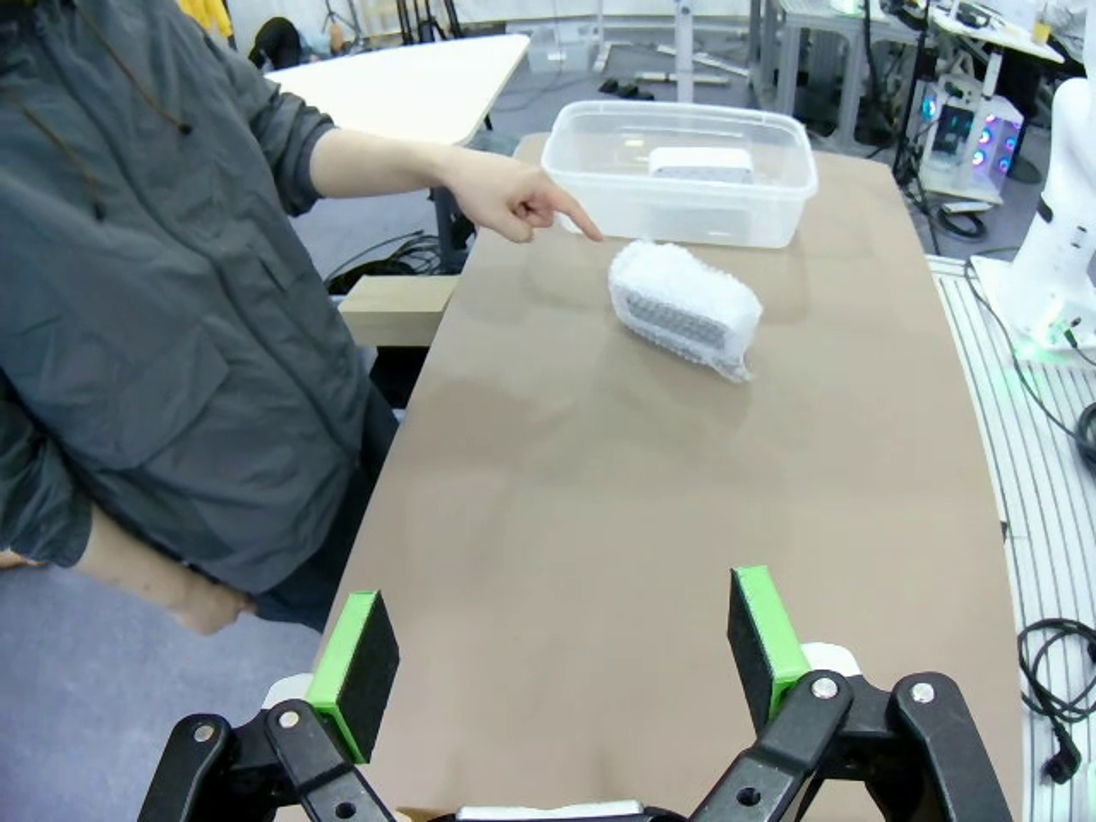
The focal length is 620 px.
How much is the width of the wrapped clock located at (685, 307)?
roughly 9.3 cm

The length of the wrapped clock located at (685, 307) is what?
roughly 15.7 cm

Do you think the bare clock located at (701, 163) or the wrapped clock located at (685, 307) is closer to the camera?
the wrapped clock

